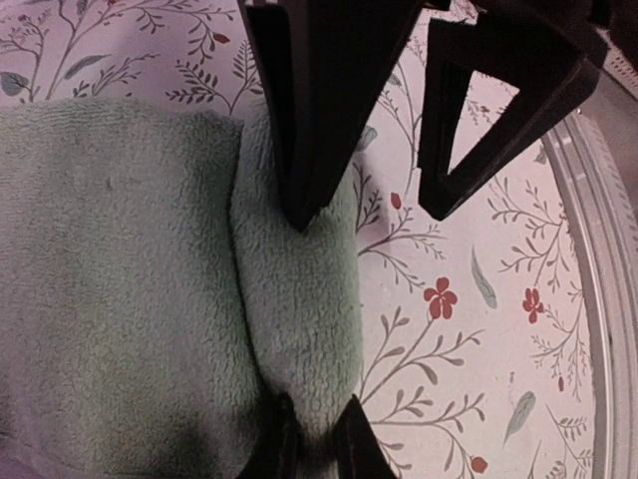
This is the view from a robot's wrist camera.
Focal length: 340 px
Prompt: Can you estimate how far the surface at (44, 414) is from the surface at (120, 204) in inches?
Response: 2.9 in

Prompt: distance from camera to the surface at (120, 204) in inches?
Response: 3.9 in

Prompt: Depth of the surface at (262, 347) from the viewer in inches?
Response: 3.5 in

Prompt: How far into the scene is the surface at (533, 279), counting from the camera in inches?
Response: 6.2 in

Prompt: Find the depth of the surface at (284, 272). (Unit: inches)
Response: 3.6 in

Prompt: Find the depth of the surface at (188, 316). (Unit: inches)
Response: 3.7 in

